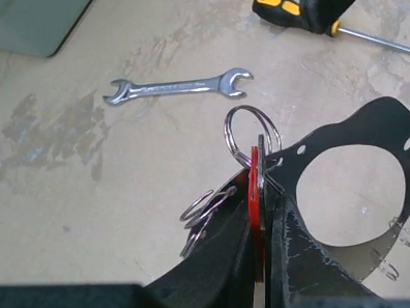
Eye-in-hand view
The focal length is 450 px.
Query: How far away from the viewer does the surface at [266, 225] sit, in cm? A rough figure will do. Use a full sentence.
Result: The range from the camera to the surface at [266, 225] is 12 centimetres.
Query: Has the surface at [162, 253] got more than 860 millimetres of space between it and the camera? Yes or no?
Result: No.
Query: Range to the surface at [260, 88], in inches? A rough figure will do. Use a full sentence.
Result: Relative to the camera, the surface at [260, 88] sits at a depth of 18 inches.
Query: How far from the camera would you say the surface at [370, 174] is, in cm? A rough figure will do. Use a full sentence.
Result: The camera sees the surface at [370, 174] at a depth of 37 centimetres.
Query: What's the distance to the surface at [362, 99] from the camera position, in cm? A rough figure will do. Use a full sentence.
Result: Seen from the camera, the surface at [362, 99] lies at a depth of 41 centimetres.
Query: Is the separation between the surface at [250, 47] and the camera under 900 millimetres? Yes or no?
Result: Yes.
